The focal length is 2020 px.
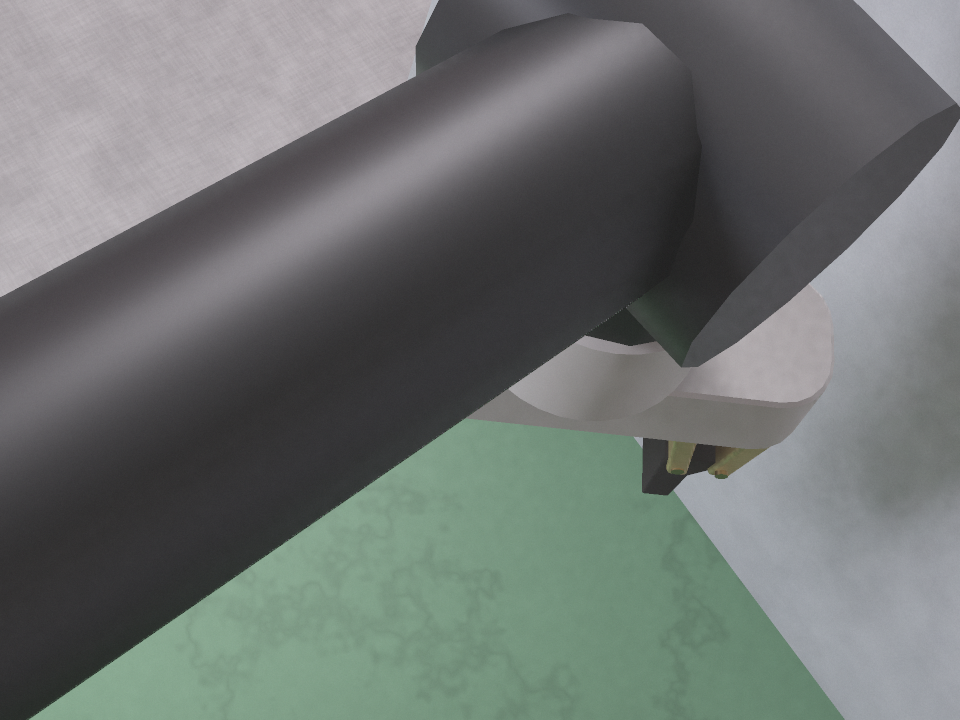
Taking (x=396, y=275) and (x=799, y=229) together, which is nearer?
(x=396, y=275)

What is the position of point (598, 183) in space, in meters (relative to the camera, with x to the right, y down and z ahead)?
(0.025, -0.037, 0.425)

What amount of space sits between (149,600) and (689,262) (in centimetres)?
15.4

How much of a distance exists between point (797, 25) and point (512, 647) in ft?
1.501

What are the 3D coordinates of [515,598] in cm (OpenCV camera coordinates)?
(1.5, 10.3, 87.0)

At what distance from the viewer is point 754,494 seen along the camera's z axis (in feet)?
2.786

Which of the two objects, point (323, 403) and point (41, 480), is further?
point (323, 403)

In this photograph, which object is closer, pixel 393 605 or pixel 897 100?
pixel 897 100

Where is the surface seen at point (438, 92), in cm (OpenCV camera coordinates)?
(-0.9, -5.6, 42.6)

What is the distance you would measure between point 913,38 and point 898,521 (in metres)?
0.213

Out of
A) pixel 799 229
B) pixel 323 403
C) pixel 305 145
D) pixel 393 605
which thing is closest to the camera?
pixel 323 403

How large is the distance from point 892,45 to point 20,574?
239 mm

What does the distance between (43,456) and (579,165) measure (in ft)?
0.450

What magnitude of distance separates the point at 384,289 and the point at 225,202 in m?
0.036

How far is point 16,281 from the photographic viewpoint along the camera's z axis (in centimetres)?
174.5

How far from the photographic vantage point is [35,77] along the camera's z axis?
1836 millimetres

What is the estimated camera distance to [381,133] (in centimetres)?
41.3

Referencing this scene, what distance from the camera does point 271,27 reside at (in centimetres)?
191.1

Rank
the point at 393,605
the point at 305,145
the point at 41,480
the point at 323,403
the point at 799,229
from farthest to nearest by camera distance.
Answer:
the point at 393,605 > the point at 799,229 > the point at 305,145 > the point at 323,403 > the point at 41,480

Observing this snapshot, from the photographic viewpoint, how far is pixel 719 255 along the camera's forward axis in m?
0.447

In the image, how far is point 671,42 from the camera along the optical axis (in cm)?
44.8

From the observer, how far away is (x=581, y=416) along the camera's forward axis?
582mm

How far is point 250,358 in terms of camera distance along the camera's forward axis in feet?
1.210
